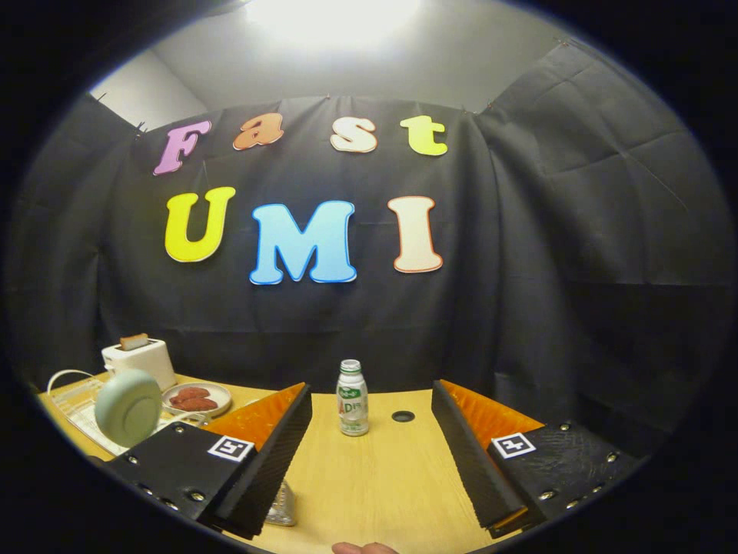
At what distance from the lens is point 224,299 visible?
73.9 centimetres

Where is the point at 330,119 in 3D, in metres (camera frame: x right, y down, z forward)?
(-0.158, -0.731, 0.820)

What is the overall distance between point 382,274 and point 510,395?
2.051 feet

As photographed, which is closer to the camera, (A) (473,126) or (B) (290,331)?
(B) (290,331)

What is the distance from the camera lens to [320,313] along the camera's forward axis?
30.35 inches

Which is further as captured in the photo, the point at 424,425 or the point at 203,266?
the point at 203,266

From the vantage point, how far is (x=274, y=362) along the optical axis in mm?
743

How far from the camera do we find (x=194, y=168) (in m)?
0.744

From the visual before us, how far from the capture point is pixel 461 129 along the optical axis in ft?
2.792

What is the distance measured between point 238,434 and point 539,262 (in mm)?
815

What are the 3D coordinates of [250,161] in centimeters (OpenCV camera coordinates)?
(-44.6, -50.1, 77.5)

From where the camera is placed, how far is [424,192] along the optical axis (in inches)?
32.72

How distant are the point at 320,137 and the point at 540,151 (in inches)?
31.44

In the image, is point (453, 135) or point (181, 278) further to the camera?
point (453, 135)

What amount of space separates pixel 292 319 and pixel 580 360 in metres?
0.875

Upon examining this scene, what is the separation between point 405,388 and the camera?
767 mm

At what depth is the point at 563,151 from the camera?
0.523 meters
